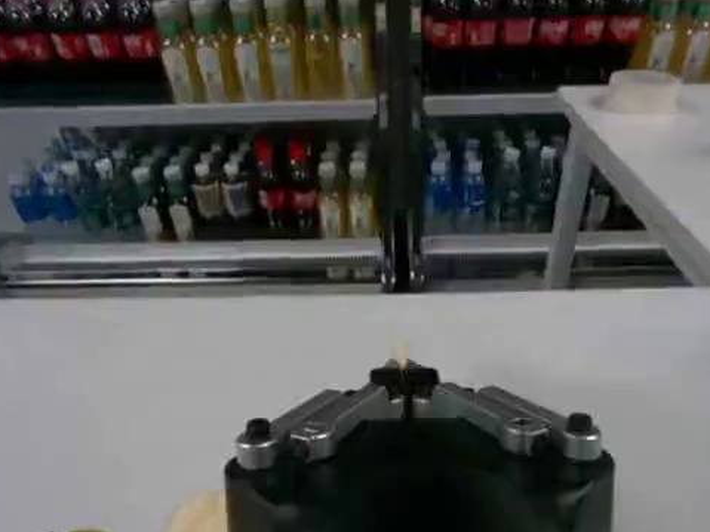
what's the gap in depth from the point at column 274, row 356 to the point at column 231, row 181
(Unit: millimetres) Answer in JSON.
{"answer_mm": 811}
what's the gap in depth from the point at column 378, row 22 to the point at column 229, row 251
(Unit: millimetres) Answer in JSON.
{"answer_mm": 319}
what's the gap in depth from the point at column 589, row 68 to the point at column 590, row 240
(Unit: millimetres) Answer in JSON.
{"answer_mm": 162}
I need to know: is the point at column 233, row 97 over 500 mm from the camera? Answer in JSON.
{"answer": true}
